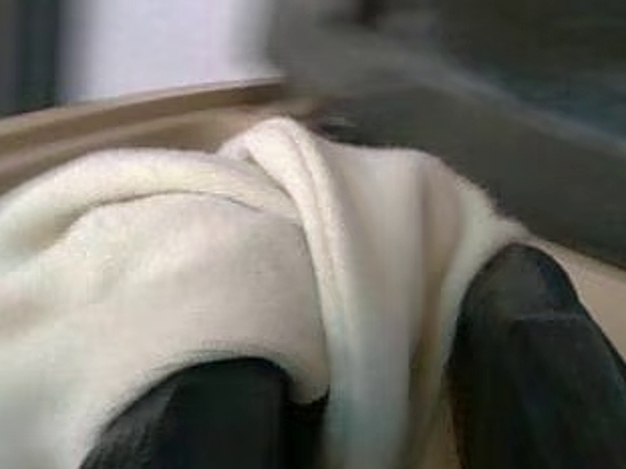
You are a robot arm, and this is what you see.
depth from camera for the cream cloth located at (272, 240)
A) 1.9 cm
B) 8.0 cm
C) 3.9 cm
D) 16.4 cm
B

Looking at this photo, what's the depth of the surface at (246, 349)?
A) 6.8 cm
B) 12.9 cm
A

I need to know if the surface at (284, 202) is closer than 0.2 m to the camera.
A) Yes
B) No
A

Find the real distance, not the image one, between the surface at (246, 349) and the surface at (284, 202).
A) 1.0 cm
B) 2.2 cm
B

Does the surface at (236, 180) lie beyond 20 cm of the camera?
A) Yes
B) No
B

